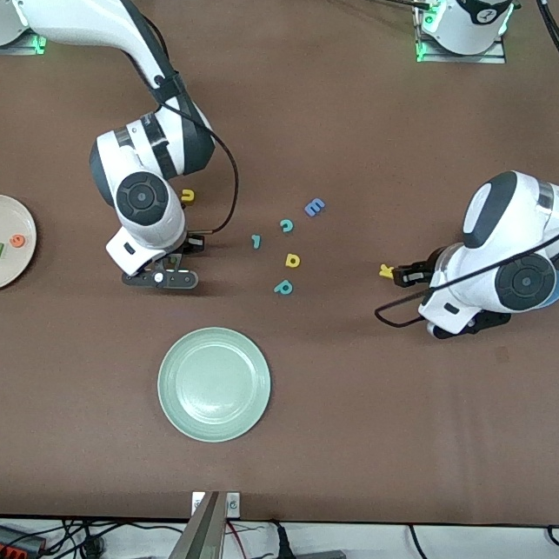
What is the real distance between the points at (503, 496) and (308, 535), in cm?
34.1
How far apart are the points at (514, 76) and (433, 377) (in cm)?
69.2
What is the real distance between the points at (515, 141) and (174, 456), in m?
0.933
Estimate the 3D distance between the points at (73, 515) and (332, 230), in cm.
69.7
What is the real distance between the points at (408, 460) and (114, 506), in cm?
51.4
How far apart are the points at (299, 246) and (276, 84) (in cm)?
36.9
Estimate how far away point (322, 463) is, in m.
0.988
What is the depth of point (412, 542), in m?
0.947
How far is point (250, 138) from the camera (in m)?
1.192
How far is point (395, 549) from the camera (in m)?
0.948
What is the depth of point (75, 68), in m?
1.254
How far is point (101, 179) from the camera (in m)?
0.792
